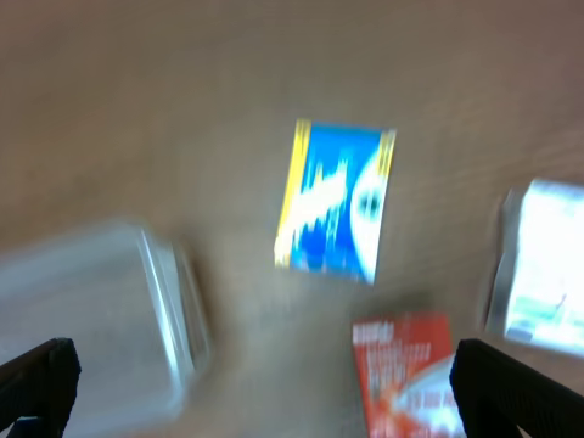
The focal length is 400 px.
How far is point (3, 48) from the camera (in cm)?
43.4
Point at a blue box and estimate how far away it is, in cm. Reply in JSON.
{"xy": [336, 200], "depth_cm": 31.8}
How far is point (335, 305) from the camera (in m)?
0.335
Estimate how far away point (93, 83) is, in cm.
40.7
